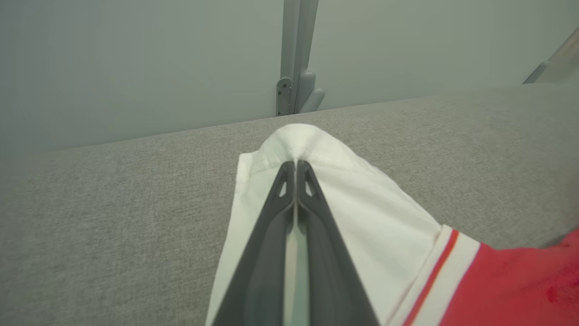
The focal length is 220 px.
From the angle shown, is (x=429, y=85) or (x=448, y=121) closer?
(x=448, y=121)

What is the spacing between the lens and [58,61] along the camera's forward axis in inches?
13.50

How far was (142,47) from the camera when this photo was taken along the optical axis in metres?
0.362

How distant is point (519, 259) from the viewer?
148 mm

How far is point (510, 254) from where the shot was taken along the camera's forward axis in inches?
5.89

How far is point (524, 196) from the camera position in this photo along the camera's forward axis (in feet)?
0.604

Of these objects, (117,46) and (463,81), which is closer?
(117,46)

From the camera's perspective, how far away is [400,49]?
0.507 m

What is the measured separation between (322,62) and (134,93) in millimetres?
392

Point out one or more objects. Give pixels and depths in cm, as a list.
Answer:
- metal post (295, 54): 44.8 cm

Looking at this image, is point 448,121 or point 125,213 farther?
point 448,121

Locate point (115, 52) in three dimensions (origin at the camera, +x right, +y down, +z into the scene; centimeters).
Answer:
(-29.3, -18.6, 35.7)

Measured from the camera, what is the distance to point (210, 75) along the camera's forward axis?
1.416ft

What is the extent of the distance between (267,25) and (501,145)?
0.386 meters

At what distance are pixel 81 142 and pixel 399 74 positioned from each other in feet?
2.496

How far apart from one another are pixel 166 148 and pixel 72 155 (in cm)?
7.8

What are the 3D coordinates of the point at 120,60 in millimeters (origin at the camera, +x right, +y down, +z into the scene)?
(-291, -178, 367)

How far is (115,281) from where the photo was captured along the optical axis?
0.121 m
